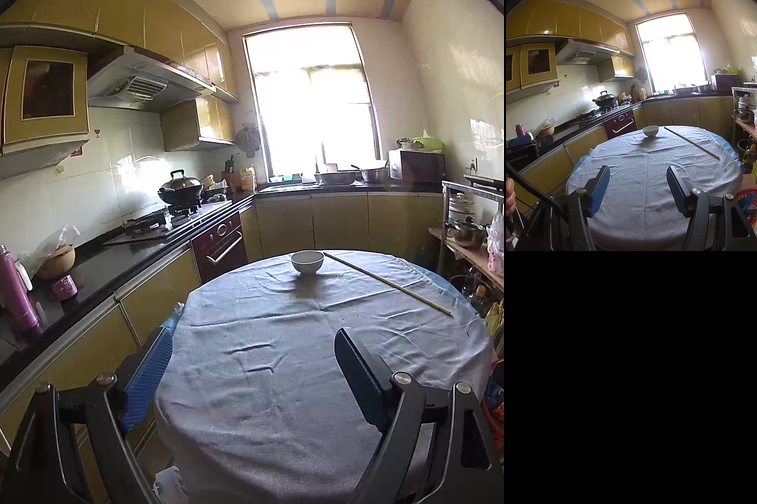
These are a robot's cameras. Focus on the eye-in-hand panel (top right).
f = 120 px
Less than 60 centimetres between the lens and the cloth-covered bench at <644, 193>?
Yes

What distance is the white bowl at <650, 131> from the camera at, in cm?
82.8 centimetres

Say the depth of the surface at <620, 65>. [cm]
183.6 centimetres

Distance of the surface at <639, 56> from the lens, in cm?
213.8 centimetres

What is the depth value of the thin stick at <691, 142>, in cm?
59.0 centimetres

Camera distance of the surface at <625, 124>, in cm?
136.6 centimetres

